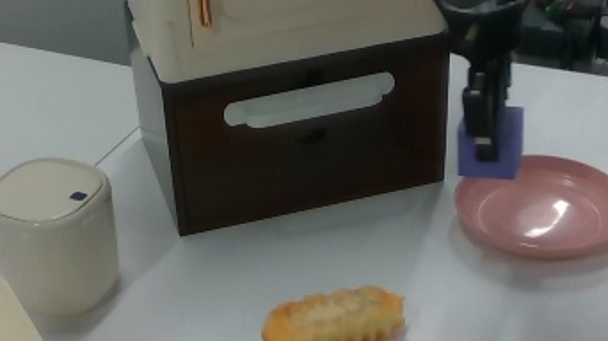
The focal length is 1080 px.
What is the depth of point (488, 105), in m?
1.097
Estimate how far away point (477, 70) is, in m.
1.110
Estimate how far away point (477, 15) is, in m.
1.114
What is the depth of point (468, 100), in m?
1.098
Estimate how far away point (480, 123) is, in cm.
113.1
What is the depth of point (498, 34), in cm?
108.6
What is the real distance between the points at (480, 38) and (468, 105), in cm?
6.9
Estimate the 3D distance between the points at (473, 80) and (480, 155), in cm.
9.4
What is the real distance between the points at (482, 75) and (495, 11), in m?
0.066
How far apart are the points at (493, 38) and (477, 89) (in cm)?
5.4
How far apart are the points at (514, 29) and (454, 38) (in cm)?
6.0
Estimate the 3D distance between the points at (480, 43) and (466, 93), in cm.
5.2
